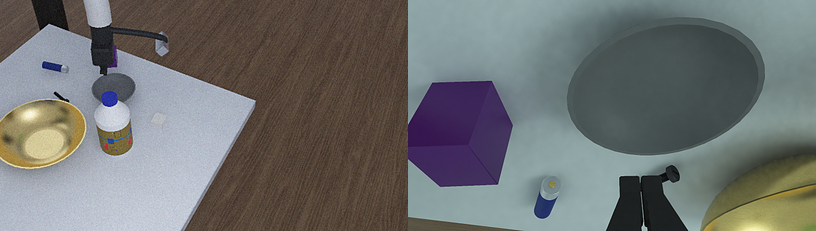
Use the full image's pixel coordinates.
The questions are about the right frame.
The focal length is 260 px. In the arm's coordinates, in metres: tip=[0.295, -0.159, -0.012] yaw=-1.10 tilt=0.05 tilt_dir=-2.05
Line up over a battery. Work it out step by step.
Battery: at (547, 196)
Where the gripper would land: (630, 101)
Gap right in the picture ≈ -0.072 m
Gap up in the picture ≈ -0.108 m
Picture right, in the arm's axes = (cos(yaw), sin(yaw)) = (cos(-1.10), sin(-1.10)) = (0.454, -0.891)
Picture up, in the arm's axes = (-sin(yaw), cos(yaw)) = (0.891, 0.454)
Move = gap right × picture right + gap up × picture up = -0.072 × (0.454, -0.891) + (-0.108) × (0.891, 0.454) = (-0.129, 0.015) m
Target = tip + move = (0.295, -0.159) + (-0.129, 0.015) = (0.166, -0.144) m
Distance to move = √((-0.129)² + 0.015²) = 0.130 m
Lined up already (within 0.02 m)? 0.130 ≥ 0.02, so no
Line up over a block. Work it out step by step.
Block: at (460, 134)
Where the gripper would land: (630, 101)
Gap right in the picture ≈ -0.088 m
Gap up in the picture ≈ 0.018 m, after correcting for the viewing angle (in raw pixels, the point is below the landing spot)
Picture right, in the arm's axes = (cos(yaw), sin(yaw)) = (cos(-1.10), sin(-1.10)) = (0.454, -0.891)
Picture up, in the arm's axes = (-sin(yaw), cos(yaw)) = (0.891, 0.454)
Move = gap right × picture right + gap up × picture up = -0.088 × (0.454, -0.891) + 0.018 × (0.891, 0.454) = (-0.024, 0.087) m
Target = tip + move = (0.295, -0.159) + (-0.024, 0.087) = (0.271, -0.072) m
Distance to move = √((-0.024)² + 0.087²) = 0.090 m
Lined up already (within 0.02 m)? 0.090 ≥ 0.02, so no
